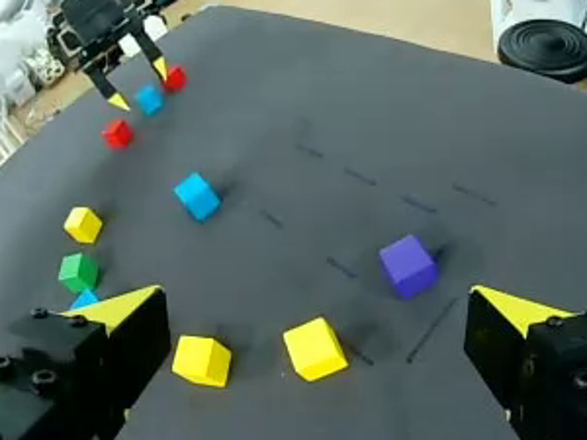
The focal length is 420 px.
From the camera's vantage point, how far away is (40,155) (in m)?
0.664

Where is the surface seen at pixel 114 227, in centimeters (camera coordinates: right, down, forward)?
(-21.2, 1.6, 45.9)

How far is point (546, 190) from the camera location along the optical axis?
0.298m

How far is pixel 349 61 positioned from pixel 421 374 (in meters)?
0.401

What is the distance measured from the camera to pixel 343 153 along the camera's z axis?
0.409m

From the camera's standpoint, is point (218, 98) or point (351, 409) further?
point (218, 98)

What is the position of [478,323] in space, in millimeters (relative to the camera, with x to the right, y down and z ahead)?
(49, 30, 103)

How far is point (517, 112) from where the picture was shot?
358mm

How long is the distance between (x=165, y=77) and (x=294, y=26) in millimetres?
229

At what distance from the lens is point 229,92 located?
55.7cm

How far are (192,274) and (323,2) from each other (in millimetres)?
2576

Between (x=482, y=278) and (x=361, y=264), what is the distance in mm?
95

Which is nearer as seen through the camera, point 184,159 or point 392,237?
point 392,237

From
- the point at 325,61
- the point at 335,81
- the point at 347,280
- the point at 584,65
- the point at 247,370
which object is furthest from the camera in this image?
the point at 584,65

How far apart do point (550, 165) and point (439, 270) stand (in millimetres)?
143

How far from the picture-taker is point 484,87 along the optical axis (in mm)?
396

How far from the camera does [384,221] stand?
342 millimetres

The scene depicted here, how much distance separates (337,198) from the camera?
37.6 centimetres

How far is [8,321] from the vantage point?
0.422 m

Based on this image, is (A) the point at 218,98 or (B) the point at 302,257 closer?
(B) the point at 302,257

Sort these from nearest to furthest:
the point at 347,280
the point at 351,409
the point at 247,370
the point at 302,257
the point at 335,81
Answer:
the point at 351,409 < the point at 247,370 < the point at 347,280 < the point at 302,257 < the point at 335,81

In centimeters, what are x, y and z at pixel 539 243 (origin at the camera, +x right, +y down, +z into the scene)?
(18.5, 2.5, 27.6)

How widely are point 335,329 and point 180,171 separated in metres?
0.282
